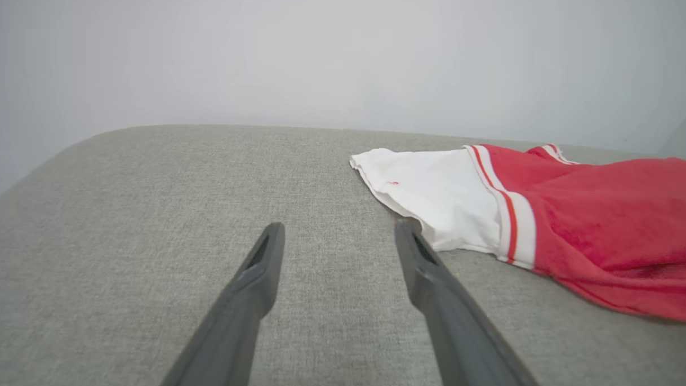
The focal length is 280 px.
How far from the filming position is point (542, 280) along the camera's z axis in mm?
164

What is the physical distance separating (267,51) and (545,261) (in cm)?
37.8

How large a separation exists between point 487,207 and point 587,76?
43.7 cm

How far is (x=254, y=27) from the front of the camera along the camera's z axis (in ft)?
1.137

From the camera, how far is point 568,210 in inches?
6.60

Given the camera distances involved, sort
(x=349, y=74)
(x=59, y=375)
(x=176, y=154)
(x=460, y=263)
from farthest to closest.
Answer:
1. (x=349, y=74)
2. (x=176, y=154)
3. (x=460, y=263)
4. (x=59, y=375)

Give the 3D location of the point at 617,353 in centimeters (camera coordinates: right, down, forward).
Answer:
(13.8, 8.1, 13.2)

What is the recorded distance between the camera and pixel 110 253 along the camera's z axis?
166 mm

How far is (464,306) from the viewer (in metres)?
0.066

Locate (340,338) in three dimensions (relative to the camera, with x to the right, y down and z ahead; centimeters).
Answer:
(-0.1, 7.0, 13.4)

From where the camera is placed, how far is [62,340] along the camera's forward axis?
0.127 metres

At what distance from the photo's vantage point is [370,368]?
4.94 inches

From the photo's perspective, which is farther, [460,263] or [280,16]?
[280,16]

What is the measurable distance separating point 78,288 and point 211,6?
343 mm

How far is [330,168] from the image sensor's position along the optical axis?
247 mm

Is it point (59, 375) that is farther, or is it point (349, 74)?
point (349, 74)

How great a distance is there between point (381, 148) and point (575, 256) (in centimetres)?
17.9

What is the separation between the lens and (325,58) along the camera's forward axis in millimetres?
376

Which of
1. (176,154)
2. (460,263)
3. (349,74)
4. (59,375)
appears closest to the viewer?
(59,375)

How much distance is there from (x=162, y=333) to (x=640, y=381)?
23.1cm

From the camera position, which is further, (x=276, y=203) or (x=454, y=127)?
(x=454, y=127)

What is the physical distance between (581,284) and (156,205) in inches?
11.02

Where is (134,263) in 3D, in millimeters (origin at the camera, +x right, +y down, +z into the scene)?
(-123, 42, 161)
